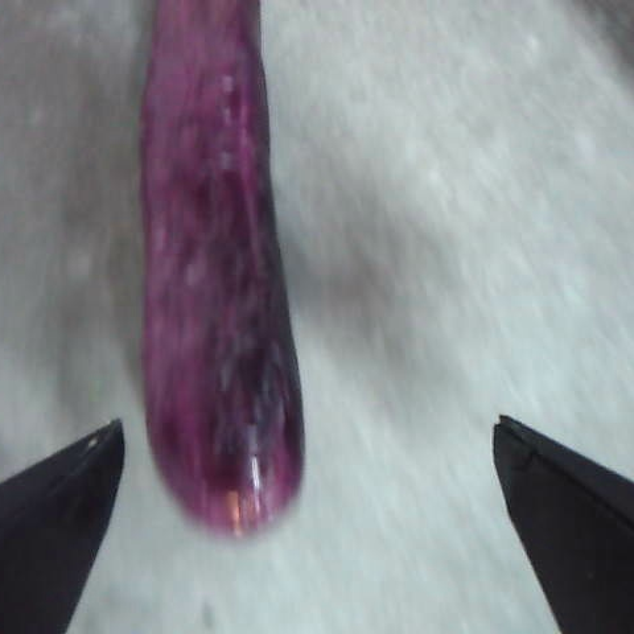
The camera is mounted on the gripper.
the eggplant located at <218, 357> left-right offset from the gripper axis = Left 2.2 cm.
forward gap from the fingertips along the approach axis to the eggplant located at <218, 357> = 2.0 cm.
